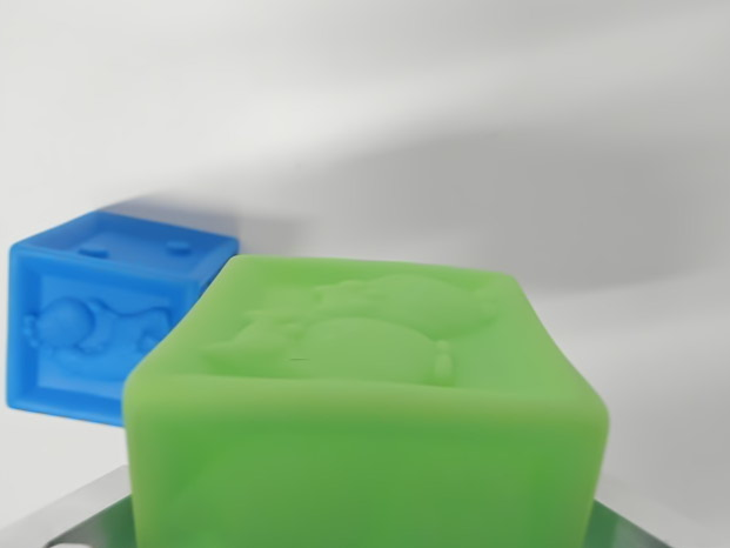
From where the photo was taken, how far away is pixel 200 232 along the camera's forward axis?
0.727 feet

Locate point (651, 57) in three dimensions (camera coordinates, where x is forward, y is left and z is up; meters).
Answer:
(0.199, -0.096, 0.073)

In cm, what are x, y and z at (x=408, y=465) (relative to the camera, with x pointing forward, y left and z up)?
(7.2, -0.5, -2.3)

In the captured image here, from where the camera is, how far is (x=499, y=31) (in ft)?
0.653

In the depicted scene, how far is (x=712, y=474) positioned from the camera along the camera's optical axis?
24.7 cm

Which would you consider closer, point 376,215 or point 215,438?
point 215,438

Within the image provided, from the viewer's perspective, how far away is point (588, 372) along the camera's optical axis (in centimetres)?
23.5

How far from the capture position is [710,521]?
254 millimetres

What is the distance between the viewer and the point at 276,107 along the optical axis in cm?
20.9

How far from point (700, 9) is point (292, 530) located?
0.677 ft

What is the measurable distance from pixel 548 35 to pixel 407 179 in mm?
66

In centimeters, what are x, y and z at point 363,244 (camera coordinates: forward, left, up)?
(22.2, 0.0, 1.1)

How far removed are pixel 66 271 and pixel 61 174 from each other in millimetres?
60

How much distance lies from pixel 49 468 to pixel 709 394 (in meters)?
0.274

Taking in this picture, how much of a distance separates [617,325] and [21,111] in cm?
23.1

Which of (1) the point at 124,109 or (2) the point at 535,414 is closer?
(2) the point at 535,414

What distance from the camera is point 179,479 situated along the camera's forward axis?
73 mm

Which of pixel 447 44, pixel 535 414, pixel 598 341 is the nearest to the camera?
pixel 535 414

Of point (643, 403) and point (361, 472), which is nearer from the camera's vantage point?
point (361, 472)

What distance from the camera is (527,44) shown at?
200mm

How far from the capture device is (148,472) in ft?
0.241

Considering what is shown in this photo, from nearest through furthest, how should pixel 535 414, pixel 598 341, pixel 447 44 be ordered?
1. pixel 535 414
2. pixel 447 44
3. pixel 598 341

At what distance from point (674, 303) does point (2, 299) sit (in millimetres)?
257
